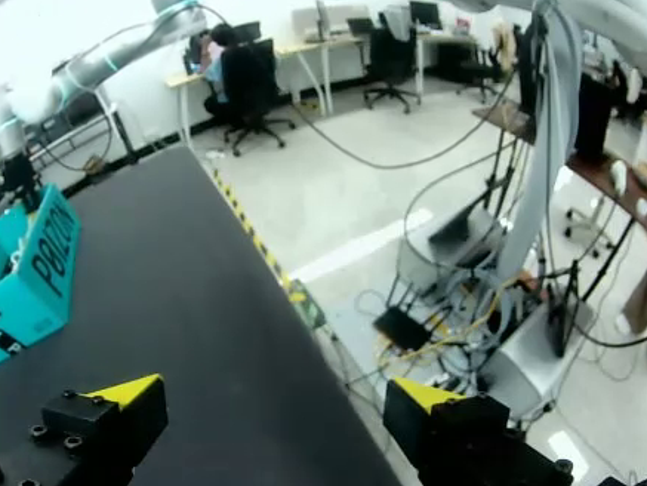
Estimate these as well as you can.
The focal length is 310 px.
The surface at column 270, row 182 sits 216.8 cm from the camera.
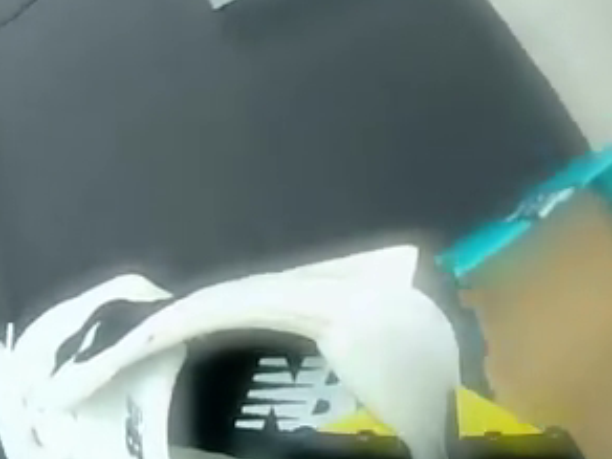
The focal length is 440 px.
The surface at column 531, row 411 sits 38.9 cm from the camera.
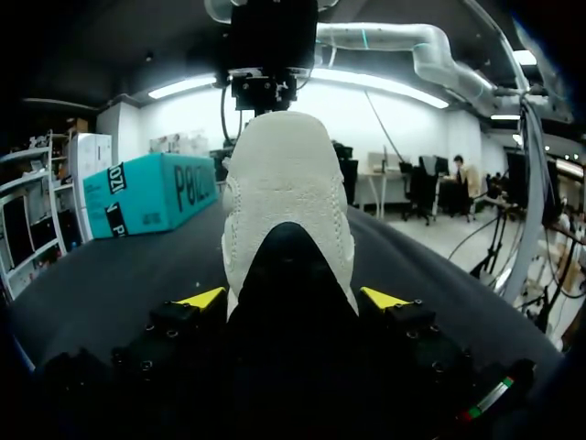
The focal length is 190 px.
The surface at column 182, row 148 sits 261.4 cm from the camera.
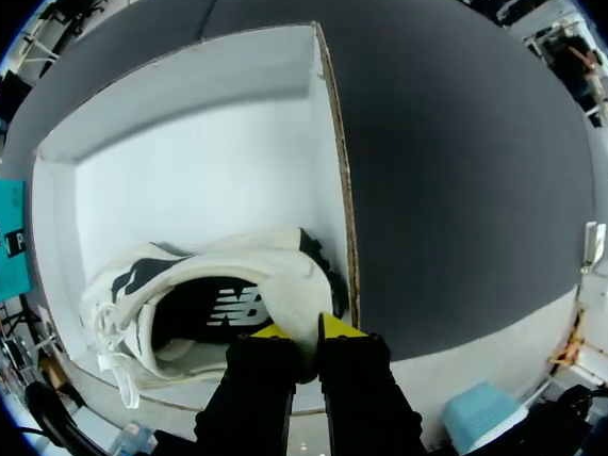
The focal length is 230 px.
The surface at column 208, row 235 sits 21.9 cm from the camera.
